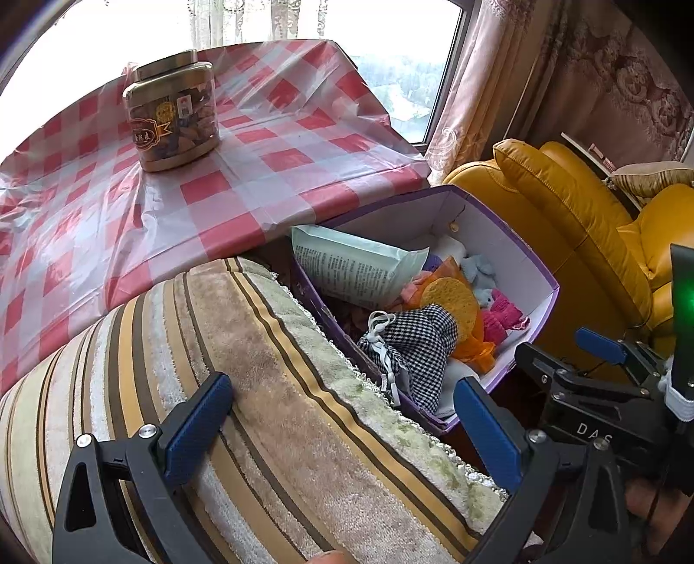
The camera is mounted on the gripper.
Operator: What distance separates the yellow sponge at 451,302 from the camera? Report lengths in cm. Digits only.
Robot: 28.5
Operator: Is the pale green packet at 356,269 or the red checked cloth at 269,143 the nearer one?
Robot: pale green packet
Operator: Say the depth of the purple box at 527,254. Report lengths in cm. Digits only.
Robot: 31.3
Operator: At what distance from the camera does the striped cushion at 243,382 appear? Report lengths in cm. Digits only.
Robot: 10.4
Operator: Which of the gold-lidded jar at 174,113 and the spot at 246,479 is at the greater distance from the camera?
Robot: gold-lidded jar at 174,113
